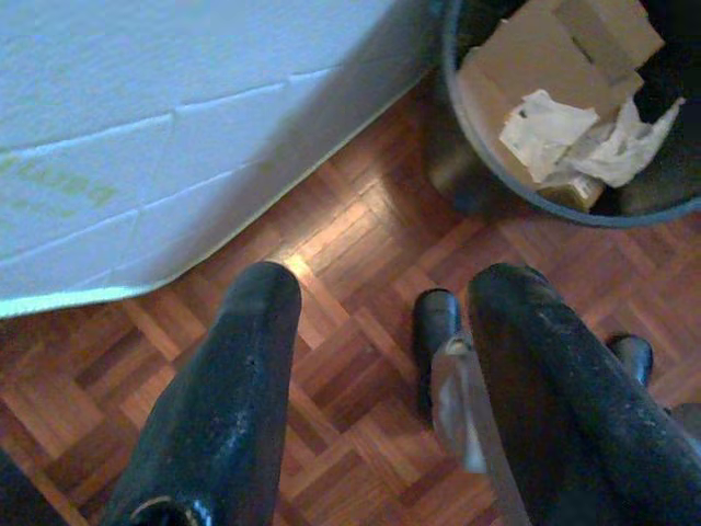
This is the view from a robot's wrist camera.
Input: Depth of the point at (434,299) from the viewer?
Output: Around 61.6 centimetres.
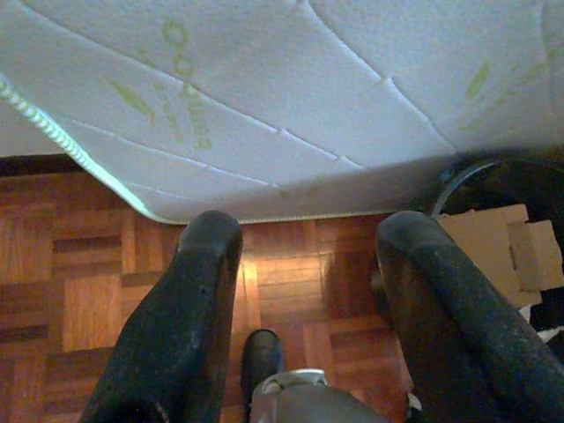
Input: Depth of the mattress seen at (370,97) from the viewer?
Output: Around 29.6 centimetres.
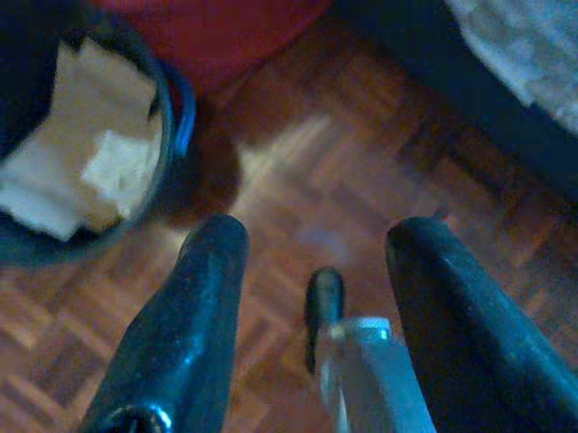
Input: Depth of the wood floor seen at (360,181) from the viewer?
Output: Around 65.5 centimetres.
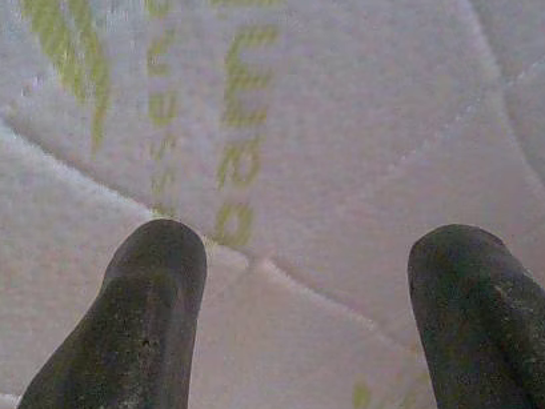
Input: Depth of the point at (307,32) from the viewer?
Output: Around 13.9 centimetres.
